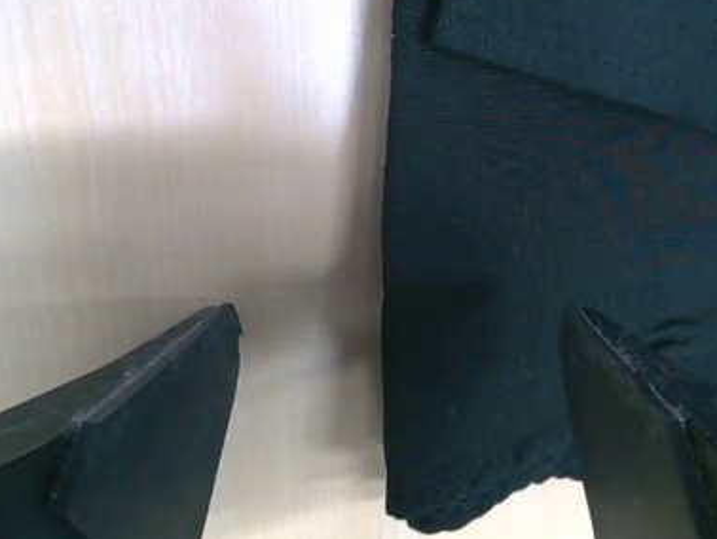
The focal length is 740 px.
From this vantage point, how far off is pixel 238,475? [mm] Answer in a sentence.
I'd say 166 millimetres.
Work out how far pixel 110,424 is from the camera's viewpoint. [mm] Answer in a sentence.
It's about 98 millimetres away.
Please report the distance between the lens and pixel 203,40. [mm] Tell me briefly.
Maybe 128 millimetres.
